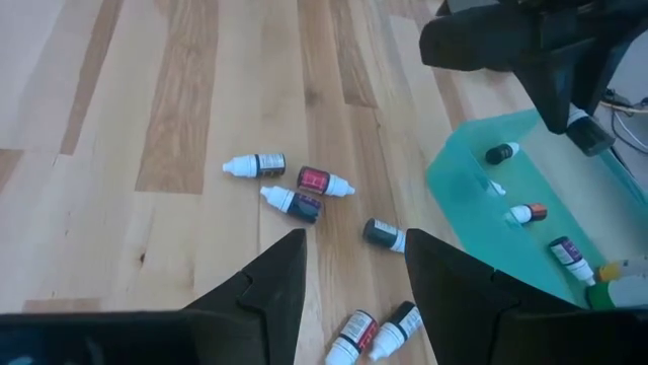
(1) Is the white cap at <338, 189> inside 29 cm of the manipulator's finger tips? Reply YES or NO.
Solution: YES
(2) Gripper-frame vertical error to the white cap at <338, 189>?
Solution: down 4.4 cm
